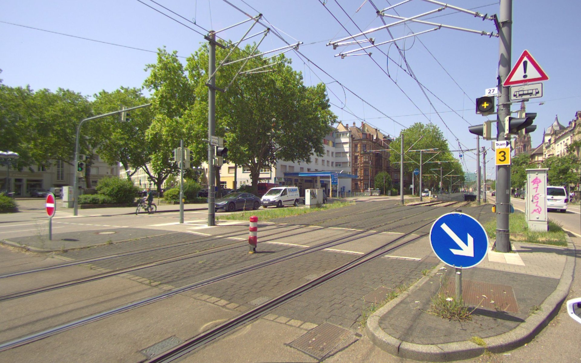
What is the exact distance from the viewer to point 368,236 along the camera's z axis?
29.7ft

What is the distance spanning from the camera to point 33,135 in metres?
44.4

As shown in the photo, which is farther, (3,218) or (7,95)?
(7,95)

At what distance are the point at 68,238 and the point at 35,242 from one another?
788mm

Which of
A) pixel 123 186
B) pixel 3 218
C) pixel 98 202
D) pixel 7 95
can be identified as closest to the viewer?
pixel 3 218

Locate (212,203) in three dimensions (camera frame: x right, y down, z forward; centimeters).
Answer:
(-578, 135, 2144)

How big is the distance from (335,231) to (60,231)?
27.7 ft

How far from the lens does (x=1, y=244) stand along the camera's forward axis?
7.40m

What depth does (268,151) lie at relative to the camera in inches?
1656

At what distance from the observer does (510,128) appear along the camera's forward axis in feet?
22.4

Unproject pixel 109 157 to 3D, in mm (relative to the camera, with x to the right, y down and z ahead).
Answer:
(-40142, -5577, 65304)

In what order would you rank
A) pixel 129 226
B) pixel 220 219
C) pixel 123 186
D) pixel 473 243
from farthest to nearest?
pixel 123 186
pixel 220 219
pixel 129 226
pixel 473 243

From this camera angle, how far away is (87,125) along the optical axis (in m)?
51.7

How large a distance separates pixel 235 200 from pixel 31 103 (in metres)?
41.1

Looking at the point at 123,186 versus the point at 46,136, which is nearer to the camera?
the point at 123,186

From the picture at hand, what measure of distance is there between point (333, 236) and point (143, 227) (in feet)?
21.6

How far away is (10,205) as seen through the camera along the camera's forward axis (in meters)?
18.7

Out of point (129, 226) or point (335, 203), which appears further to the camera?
point (335, 203)

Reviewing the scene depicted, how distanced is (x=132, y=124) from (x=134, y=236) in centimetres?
5864

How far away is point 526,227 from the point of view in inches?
402

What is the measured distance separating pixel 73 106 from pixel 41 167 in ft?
89.0

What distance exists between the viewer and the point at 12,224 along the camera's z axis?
1228 centimetres

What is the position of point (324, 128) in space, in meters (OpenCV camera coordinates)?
(4.26, -7.05, 39.60)
